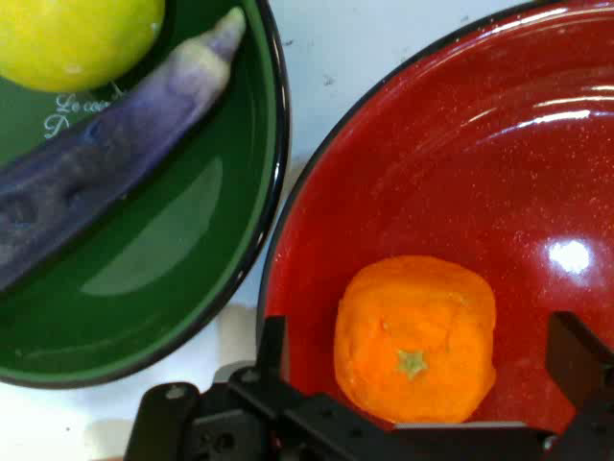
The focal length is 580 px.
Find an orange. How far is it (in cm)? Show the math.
Pixel: (414, 336)
Endpoints: (334, 339), (493, 339)
Size in the image = 493 − 334 = 159 px
True size ≈ 5.4 cm
Distance = focal length × true size / size in the image = 580 × 5.4 / 159 = 19.7 cm
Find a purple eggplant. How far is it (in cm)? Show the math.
Pixel: (106, 155)
Endpoints: (94, 115), (141, 180)
Size in the image = √((141 − 94)² + (180 − 115)²) = 80 px
True size ≈ 3.1 cm
Distance = focal length × true size / size in the image = 580 × 3.1 / 80 = 22.5 cm
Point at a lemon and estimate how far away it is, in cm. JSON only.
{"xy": [78, 39], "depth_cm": 20.9}
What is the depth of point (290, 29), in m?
0.253
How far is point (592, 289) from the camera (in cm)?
22.7
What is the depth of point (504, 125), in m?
0.229
